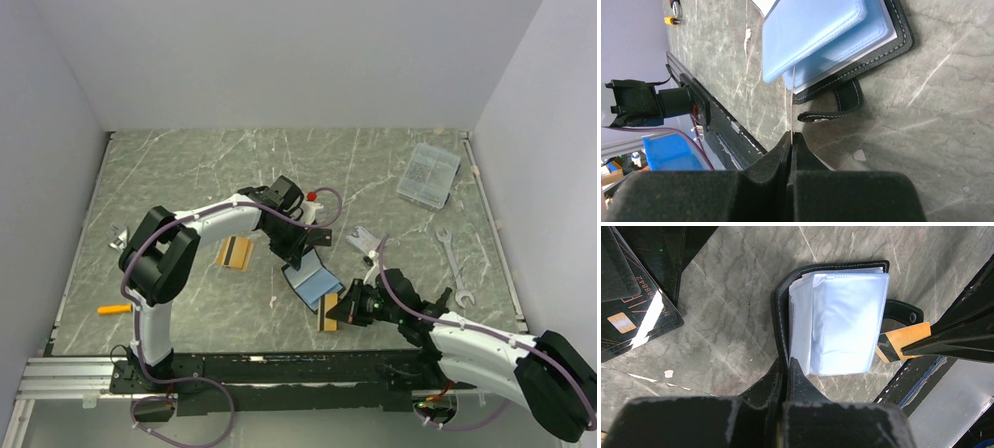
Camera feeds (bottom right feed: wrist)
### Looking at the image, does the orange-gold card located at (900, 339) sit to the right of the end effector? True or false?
True

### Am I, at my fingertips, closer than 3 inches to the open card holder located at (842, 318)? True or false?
True

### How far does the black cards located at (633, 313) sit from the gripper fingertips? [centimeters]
9.9

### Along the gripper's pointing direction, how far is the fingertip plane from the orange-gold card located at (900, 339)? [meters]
0.044

